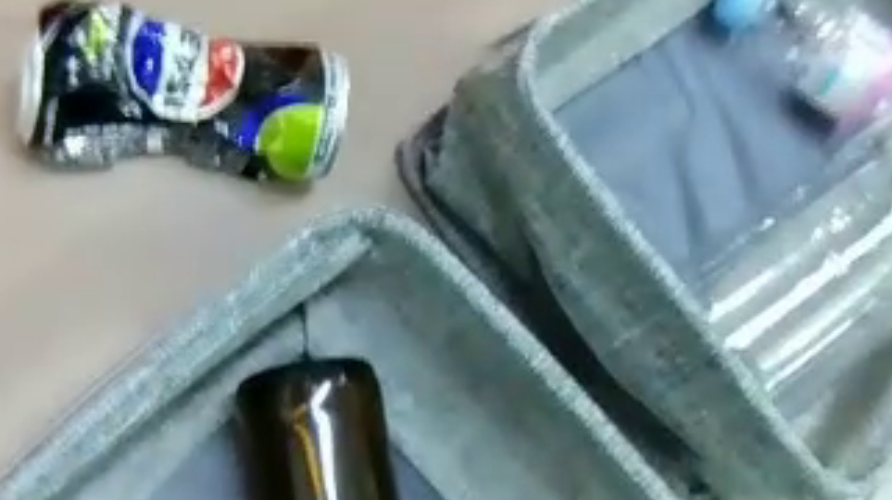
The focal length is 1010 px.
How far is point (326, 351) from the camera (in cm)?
40.2
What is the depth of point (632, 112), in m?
0.473
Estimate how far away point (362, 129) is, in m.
0.442
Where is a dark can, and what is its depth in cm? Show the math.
Location: (182, 93)
Edge pixels: (21, 79), (348, 107)
Size in pixels = √((348 - 21)² + (107 - 79)²) = 328 px
Actual size ≈ 12.6 cm
Distance = focal length · actual size / size in pixels = 1010 · 12.6 / 328 = 38.8 cm
